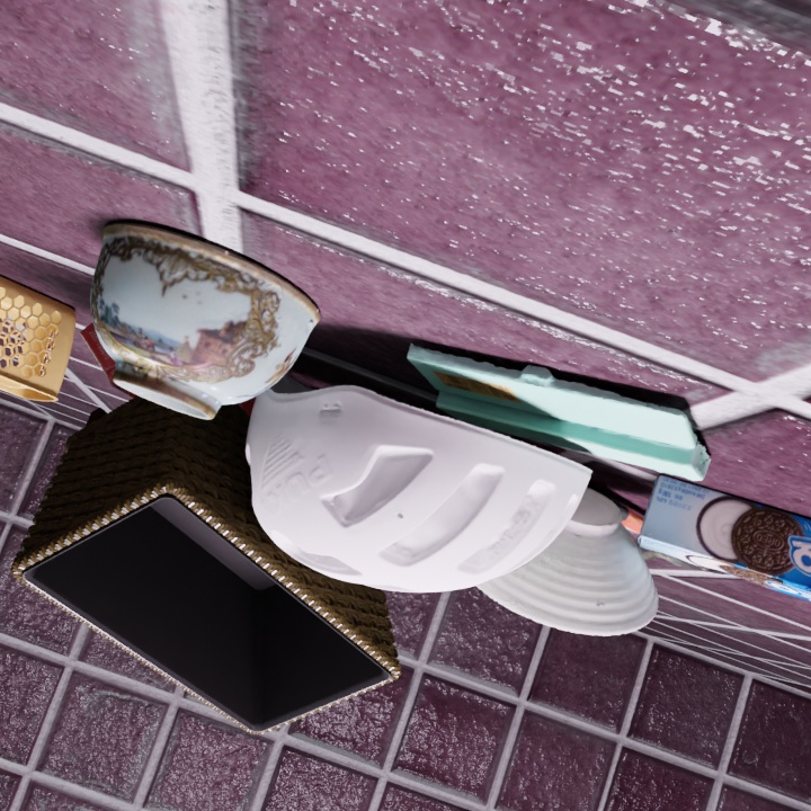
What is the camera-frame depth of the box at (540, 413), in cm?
69.8
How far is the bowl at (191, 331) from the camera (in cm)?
70.2
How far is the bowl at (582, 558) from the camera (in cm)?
86.9
